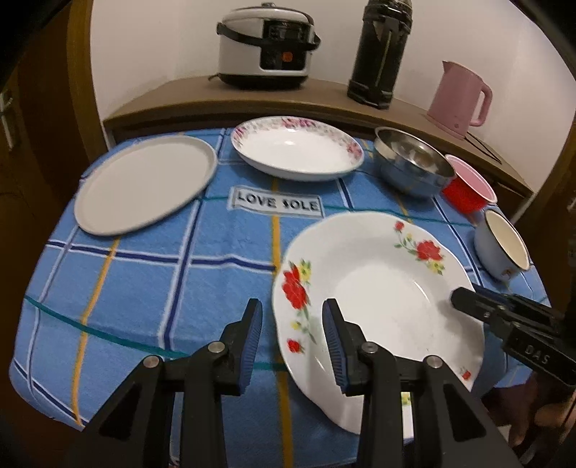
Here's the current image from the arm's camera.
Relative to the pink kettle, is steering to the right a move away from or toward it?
Toward.
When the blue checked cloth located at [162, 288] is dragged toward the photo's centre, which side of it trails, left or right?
Left.
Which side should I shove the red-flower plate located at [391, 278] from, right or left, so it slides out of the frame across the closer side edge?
Left.
